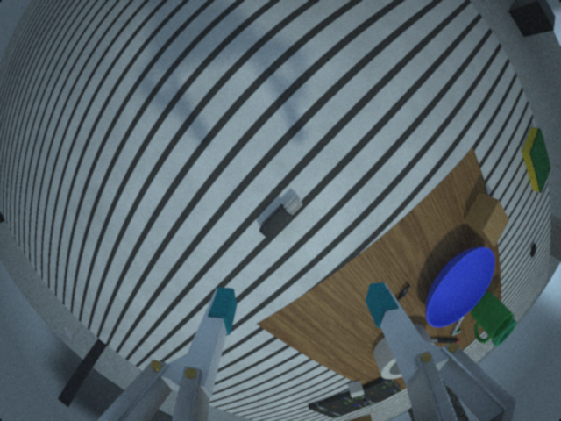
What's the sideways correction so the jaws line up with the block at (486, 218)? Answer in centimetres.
25.4 cm right
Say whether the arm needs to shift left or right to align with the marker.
Right
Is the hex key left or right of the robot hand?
Right
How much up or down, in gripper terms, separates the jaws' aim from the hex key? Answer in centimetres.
25.1 cm down
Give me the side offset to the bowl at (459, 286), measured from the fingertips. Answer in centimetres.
29.1 cm right
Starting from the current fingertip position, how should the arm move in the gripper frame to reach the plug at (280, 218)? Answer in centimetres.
1.3 cm left; 0.5 cm up; 10.9 cm forward
